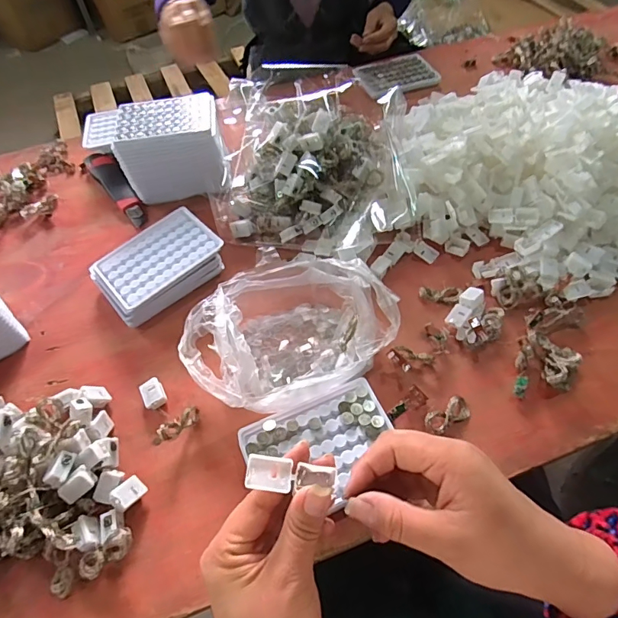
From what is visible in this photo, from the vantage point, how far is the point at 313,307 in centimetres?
51.0

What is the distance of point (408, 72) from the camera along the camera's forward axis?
77.8cm

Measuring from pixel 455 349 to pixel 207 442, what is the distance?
269mm

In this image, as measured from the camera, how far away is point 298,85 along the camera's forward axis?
0.535 metres

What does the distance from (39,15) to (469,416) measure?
2.550m

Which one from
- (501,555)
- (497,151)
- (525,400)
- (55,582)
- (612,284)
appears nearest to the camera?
(501,555)

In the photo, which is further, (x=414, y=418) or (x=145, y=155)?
(x=145, y=155)

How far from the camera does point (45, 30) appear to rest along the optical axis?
2.073 m

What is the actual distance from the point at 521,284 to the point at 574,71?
475 millimetres

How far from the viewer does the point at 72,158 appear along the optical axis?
70.8 centimetres

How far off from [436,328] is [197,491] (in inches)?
11.25

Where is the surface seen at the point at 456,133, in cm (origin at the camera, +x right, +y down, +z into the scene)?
(19.6, -23.3, 59.1)

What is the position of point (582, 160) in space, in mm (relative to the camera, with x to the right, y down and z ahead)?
(312, -169, 508)

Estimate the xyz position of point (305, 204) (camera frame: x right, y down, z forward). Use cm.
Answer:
(-0.4, -13.0, 55.8)

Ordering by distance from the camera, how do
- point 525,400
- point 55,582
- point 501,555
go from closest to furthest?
1. point 501,555
2. point 55,582
3. point 525,400

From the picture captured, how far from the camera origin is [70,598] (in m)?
0.357

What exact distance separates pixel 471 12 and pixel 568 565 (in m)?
1.616

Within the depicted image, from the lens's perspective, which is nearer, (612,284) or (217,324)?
(217,324)

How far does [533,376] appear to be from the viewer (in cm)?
44.3

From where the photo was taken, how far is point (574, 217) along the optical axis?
0.509m

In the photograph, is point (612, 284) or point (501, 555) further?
point (612, 284)

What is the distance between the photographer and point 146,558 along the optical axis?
1.217 ft

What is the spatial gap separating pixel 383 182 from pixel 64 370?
431 mm
